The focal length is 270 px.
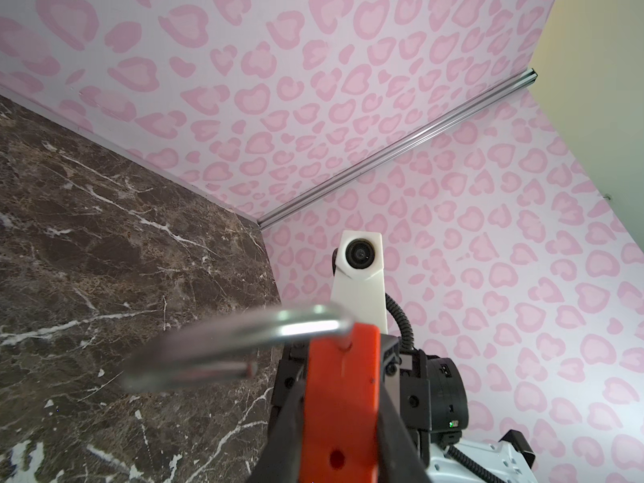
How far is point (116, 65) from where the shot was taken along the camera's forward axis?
0.424 meters

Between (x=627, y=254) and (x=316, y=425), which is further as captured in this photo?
(x=627, y=254)

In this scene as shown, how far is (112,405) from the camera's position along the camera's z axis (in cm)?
33.7

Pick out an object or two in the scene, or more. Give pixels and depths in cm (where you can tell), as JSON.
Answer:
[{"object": "shackle", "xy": [253, 334]}, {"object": "orange padlock", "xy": [343, 397], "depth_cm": 7.6}]

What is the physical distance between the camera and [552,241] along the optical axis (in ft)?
2.293

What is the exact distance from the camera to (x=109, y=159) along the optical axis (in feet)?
1.588

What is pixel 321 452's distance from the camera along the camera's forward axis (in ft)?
0.237

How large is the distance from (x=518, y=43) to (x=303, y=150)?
61.5cm

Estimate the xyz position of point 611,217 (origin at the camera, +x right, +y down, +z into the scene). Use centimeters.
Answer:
(75.4, -5.8, 66.3)

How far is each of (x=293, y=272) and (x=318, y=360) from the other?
2.820 ft

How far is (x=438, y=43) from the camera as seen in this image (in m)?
0.597

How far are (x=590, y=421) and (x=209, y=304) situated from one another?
35.77 inches

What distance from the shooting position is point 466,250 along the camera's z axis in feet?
2.516

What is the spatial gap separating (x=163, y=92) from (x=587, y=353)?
1.066 meters

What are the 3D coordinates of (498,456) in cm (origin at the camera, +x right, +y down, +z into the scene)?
(21.4, 24.3, 31.6)

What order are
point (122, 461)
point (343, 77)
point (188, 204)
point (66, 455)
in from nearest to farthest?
point (66, 455) < point (122, 461) < point (343, 77) < point (188, 204)

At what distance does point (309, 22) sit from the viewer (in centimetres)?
46.9

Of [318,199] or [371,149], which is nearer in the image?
[371,149]
